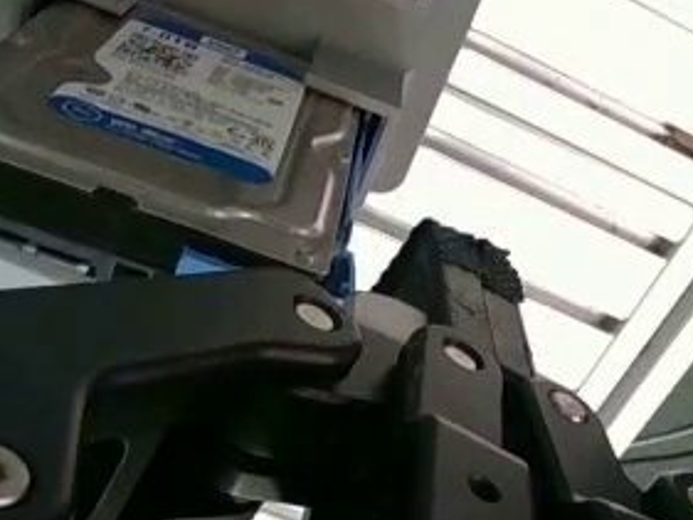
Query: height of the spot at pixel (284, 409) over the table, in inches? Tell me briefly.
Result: The spot at pixel (284, 409) is 10.6 inches above the table.
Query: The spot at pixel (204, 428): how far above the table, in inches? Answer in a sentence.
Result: Relative to the table, the height of the spot at pixel (204, 428) is 10.7 inches.
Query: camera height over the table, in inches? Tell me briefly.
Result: The camera is 14.0 inches above the table.
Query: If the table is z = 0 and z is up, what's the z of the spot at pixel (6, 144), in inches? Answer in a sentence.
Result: Relative to the table, the height of the spot at pixel (6, 144) is 5.9 inches.
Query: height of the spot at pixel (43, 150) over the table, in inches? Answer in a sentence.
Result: Measured up from the table, the spot at pixel (43, 150) is at 5.8 inches.
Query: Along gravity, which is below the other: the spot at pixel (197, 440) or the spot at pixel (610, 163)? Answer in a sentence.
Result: Of the spot at pixel (197, 440) and the spot at pixel (610, 163), the spot at pixel (610, 163) is lower.
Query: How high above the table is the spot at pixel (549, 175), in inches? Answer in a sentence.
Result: Measured up from the table, the spot at pixel (549, 175) is at 0.0 inches.
